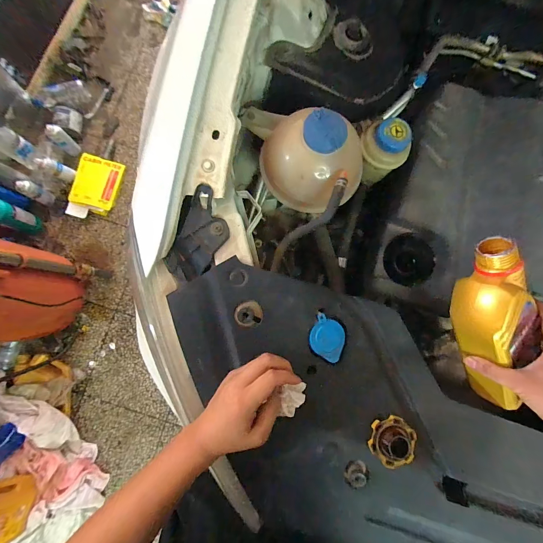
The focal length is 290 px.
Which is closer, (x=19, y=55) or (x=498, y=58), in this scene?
(x=498, y=58)

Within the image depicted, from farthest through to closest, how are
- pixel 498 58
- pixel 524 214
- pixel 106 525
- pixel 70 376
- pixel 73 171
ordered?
pixel 73 171, pixel 70 376, pixel 498 58, pixel 524 214, pixel 106 525

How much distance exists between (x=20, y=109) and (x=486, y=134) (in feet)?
5.83

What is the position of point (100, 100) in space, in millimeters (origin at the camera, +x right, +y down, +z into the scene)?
(-867, -868, 1445)

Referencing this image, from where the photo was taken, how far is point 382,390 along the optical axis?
0.42 meters

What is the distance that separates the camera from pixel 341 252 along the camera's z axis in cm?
54.9

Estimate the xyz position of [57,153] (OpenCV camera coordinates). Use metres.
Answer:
(-1.040, -0.573, 1.387)

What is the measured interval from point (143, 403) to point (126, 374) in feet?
0.48

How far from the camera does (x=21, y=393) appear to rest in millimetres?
1135

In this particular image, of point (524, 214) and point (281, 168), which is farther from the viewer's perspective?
point (524, 214)

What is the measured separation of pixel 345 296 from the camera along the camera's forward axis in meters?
0.43

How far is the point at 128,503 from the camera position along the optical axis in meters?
0.32

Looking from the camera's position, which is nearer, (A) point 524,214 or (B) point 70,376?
(A) point 524,214

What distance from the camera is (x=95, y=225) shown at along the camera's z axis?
1352mm

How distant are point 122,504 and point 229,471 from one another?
0.14 m

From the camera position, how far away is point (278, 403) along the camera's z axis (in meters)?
0.34

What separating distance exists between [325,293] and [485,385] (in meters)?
0.27

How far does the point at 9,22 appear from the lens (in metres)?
1.20

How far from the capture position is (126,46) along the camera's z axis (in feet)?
4.99

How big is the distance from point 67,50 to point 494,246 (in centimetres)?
200.0

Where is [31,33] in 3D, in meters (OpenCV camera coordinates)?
(-1.090, -1.079, 1.296)

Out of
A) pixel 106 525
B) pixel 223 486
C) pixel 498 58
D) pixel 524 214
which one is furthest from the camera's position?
pixel 498 58

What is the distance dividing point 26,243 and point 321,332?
5.223 feet
